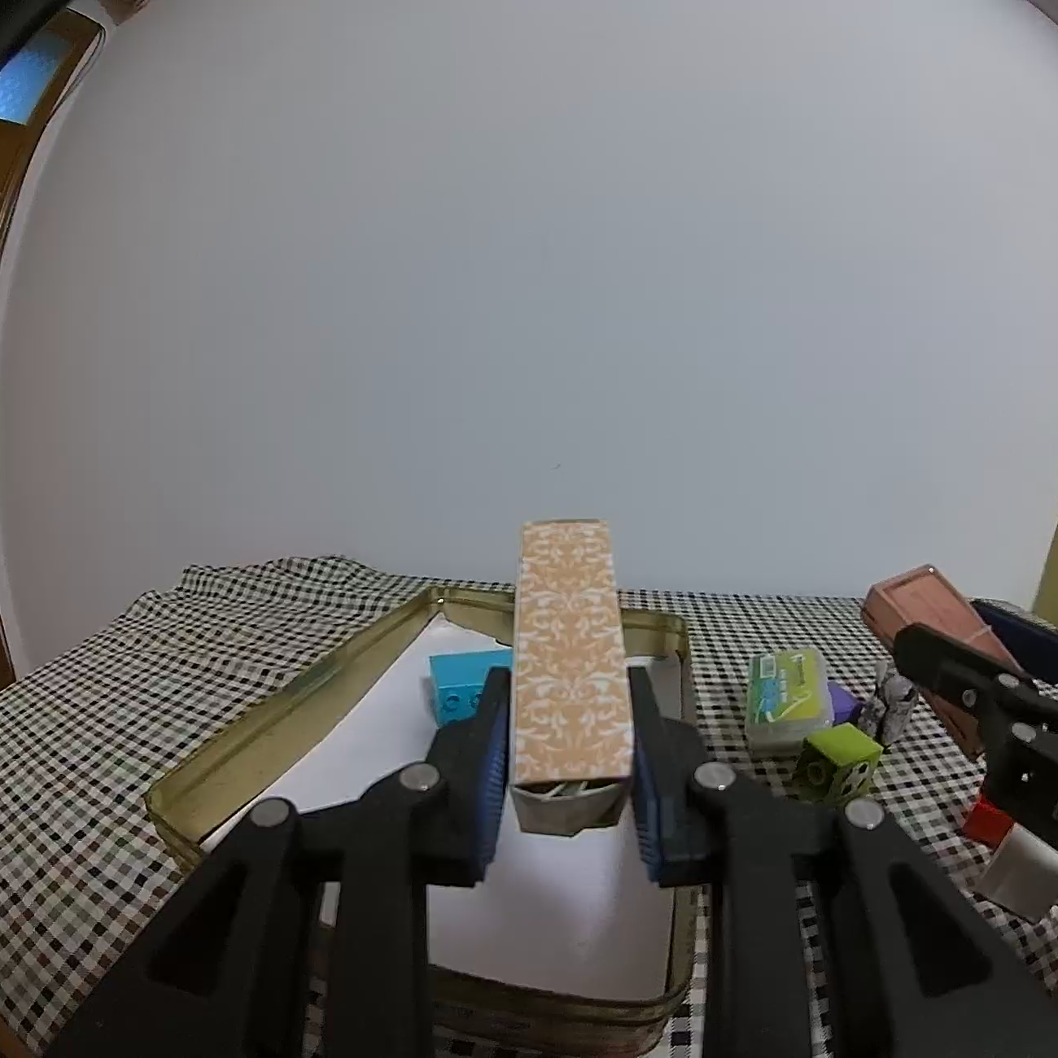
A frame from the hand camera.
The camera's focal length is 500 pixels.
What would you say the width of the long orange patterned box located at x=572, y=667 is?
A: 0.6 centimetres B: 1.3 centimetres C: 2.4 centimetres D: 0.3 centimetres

C

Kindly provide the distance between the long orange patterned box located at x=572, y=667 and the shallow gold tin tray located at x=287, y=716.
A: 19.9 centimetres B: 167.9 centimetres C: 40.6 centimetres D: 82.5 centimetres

A

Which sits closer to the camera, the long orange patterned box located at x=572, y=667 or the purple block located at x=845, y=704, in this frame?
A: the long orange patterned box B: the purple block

A

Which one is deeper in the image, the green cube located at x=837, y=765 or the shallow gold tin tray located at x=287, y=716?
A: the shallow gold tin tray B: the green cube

A

